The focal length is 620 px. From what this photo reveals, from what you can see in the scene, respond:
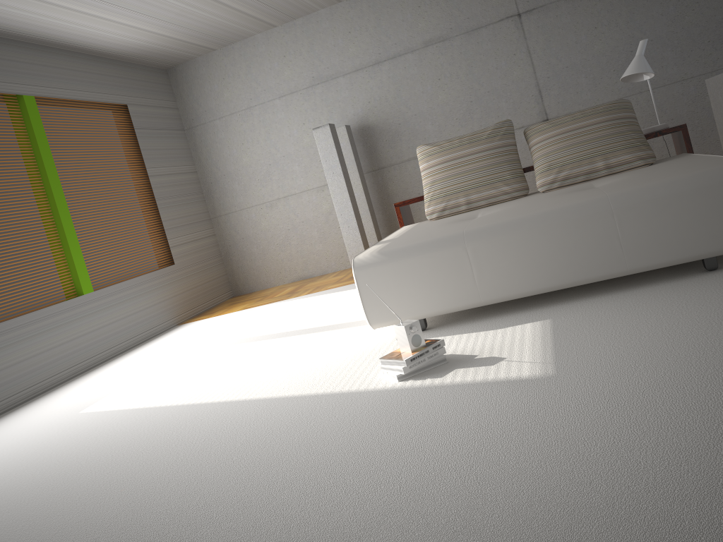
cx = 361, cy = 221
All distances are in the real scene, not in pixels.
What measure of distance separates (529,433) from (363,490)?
550 millimetres

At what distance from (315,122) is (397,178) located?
4.09 ft

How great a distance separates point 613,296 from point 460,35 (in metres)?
4.67

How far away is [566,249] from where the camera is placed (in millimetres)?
3287

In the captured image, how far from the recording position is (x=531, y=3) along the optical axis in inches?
272

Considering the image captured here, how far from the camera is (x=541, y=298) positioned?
3615mm

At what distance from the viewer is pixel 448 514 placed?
1.64m

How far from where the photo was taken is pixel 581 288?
3.60 m

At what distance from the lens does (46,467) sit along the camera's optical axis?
3.07 metres

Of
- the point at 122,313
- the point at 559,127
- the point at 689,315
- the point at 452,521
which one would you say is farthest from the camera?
the point at 122,313

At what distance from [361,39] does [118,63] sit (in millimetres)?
2858

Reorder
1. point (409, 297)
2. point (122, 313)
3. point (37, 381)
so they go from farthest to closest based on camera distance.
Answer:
1. point (122, 313)
2. point (37, 381)
3. point (409, 297)

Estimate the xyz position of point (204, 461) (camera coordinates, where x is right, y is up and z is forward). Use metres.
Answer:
(-0.64, -0.98, 2.54)

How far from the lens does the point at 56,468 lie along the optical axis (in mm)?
3001

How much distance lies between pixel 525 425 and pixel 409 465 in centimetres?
40

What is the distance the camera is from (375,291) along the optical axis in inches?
142

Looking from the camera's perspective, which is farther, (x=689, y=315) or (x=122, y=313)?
(x=122, y=313)

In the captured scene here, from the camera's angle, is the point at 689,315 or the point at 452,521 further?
the point at 689,315

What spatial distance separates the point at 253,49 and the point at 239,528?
681 centimetres

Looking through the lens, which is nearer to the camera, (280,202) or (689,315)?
(689,315)

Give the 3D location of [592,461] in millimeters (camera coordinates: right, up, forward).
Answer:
(629, -656, 1698)

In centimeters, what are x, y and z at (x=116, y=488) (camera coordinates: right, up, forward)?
(-99, -108, 252)

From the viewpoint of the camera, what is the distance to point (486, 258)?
3.41 m
